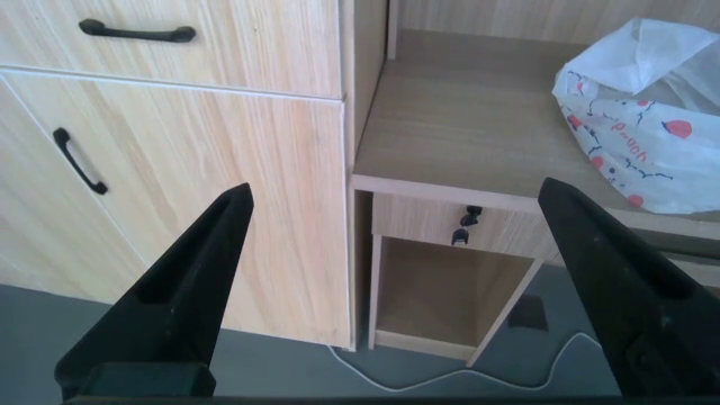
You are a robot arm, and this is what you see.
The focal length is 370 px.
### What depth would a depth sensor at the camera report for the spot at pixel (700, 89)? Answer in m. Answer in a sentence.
The camera sees the spot at pixel (700, 89) at a depth of 0.545 meters.

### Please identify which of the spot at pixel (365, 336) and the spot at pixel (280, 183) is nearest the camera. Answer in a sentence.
Measured from the camera, the closer of the spot at pixel (365, 336) and the spot at pixel (280, 183) is the spot at pixel (280, 183).

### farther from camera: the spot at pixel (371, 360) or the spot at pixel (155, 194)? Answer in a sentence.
Between the spot at pixel (371, 360) and the spot at pixel (155, 194), the greater distance from the camera belongs to the spot at pixel (371, 360).

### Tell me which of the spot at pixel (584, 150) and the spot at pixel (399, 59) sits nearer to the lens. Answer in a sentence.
Between the spot at pixel (584, 150) and the spot at pixel (399, 59), the lens is nearest to the spot at pixel (584, 150).

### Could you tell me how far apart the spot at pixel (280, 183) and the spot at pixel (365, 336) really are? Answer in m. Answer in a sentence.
The direct distance between the spot at pixel (280, 183) and the spot at pixel (365, 336) works out to 0.683 meters.

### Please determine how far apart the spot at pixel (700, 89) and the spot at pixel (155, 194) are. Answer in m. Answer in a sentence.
Taking depth into account, the spot at pixel (700, 89) and the spot at pixel (155, 194) are 0.874 meters apart.

